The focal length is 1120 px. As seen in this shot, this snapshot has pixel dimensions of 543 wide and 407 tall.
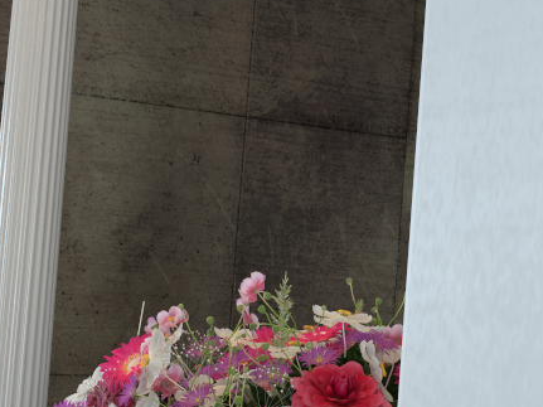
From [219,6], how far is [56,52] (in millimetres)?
1642

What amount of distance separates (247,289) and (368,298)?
3445mm

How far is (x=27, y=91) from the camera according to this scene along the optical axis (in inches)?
106

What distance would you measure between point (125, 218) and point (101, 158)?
238mm

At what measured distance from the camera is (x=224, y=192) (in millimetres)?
4266

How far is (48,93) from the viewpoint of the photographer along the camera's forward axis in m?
2.69

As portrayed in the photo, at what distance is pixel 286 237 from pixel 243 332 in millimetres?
3159

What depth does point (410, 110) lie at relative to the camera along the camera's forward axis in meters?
4.64

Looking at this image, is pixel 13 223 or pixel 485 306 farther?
pixel 13 223

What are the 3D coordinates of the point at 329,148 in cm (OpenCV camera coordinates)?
(23, -22, 447)

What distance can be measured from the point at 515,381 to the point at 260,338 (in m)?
1.03

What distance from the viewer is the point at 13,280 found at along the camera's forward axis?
2.66m

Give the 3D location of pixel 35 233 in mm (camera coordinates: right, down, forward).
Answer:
(-566, 73, 2672)

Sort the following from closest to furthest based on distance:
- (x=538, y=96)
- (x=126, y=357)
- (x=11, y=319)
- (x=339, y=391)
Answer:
(x=538, y=96) → (x=339, y=391) → (x=126, y=357) → (x=11, y=319)

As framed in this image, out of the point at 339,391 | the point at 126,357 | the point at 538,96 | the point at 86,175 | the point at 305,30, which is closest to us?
the point at 538,96

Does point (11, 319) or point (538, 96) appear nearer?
point (538, 96)

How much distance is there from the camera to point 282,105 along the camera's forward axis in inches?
172

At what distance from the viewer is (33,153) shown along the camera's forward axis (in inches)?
105

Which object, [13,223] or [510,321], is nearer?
[510,321]

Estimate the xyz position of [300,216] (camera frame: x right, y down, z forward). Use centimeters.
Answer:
(11, 5, 441)

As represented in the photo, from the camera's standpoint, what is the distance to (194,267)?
4.21 metres

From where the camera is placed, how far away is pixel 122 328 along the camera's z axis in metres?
4.08

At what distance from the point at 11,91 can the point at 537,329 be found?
252 cm
